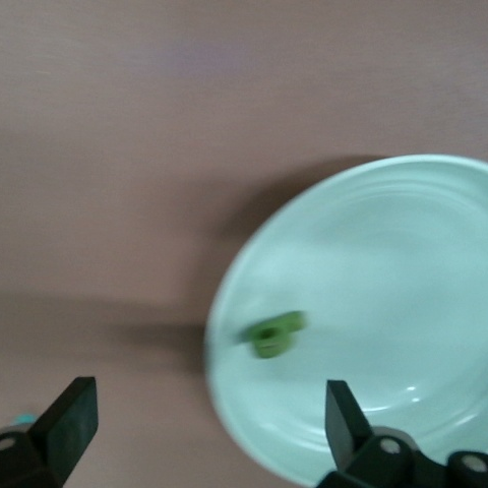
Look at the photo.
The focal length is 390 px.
[INFO] the pale green plate at (419, 263) L-R distance from jaws (inches): 4.3 right
[INFO] Hand cam up/down from the tool axis for the pale green plate at (419, 263): up
